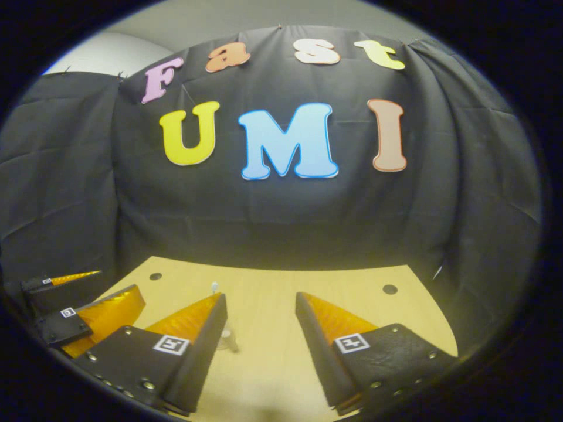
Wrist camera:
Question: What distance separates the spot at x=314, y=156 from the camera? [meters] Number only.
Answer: 0.616

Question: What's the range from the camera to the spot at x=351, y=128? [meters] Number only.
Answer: 0.575

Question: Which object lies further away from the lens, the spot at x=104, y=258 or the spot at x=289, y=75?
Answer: spot at x=104, y=258

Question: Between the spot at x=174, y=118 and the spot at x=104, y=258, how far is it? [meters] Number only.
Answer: 0.931

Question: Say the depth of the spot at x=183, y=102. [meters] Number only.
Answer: 0.608

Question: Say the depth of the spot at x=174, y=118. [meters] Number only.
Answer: 0.627

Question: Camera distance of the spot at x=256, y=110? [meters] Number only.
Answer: 0.597

